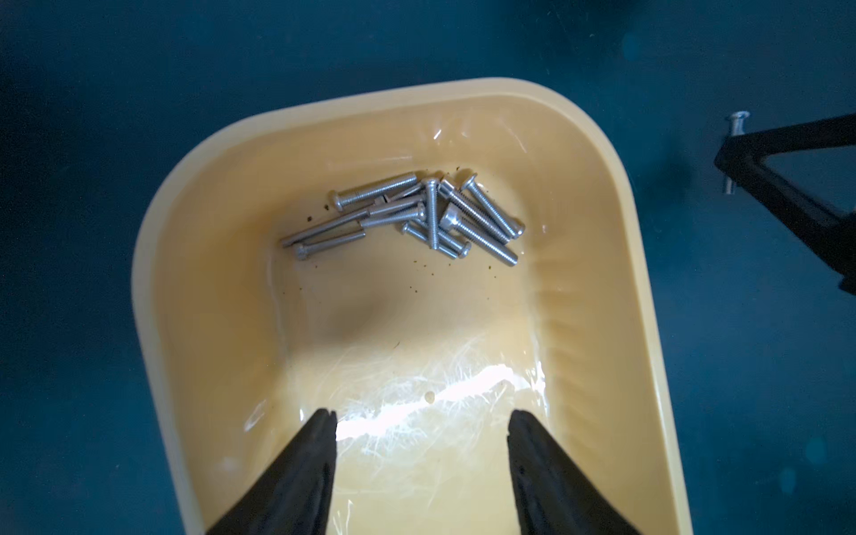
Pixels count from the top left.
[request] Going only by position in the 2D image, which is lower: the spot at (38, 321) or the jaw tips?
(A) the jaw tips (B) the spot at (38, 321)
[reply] A
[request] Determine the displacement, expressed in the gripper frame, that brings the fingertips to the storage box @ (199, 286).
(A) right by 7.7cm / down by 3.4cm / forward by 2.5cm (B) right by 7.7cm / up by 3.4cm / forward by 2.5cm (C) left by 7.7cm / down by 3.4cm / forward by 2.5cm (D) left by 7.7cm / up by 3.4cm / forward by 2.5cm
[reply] D
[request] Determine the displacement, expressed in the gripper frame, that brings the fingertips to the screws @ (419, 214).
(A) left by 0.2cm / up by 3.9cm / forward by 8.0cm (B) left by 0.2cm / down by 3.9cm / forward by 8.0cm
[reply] A
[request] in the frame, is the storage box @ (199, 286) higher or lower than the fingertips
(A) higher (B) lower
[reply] A
